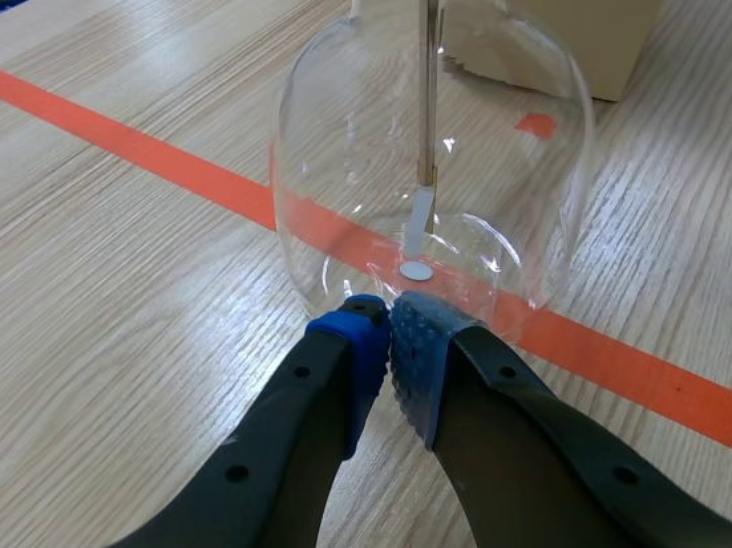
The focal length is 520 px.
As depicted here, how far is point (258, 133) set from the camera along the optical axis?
0.860 ft

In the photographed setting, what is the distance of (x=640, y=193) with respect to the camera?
0.734 feet

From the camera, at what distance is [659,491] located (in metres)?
0.065

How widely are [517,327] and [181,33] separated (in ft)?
0.929

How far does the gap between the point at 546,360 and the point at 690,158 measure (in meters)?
0.130

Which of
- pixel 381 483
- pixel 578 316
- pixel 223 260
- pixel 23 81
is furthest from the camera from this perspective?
pixel 23 81

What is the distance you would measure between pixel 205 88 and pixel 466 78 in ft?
0.471

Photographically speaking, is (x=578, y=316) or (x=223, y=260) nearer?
(x=578, y=316)

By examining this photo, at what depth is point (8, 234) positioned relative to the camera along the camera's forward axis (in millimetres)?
228

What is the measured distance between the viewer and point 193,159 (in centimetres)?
25.2

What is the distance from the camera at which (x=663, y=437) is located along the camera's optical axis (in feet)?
0.515

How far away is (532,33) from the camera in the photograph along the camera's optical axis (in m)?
0.261

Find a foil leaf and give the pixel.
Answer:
(419, 227)

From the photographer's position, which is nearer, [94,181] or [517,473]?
[517,473]

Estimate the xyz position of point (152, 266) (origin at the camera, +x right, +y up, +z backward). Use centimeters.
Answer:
(-8.8, 0.3, -21.2)

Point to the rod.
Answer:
[427, 73]

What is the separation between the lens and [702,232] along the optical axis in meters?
0.208

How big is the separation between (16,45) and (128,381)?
0.289 metres

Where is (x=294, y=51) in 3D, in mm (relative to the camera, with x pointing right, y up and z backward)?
(-42, 131, -309)
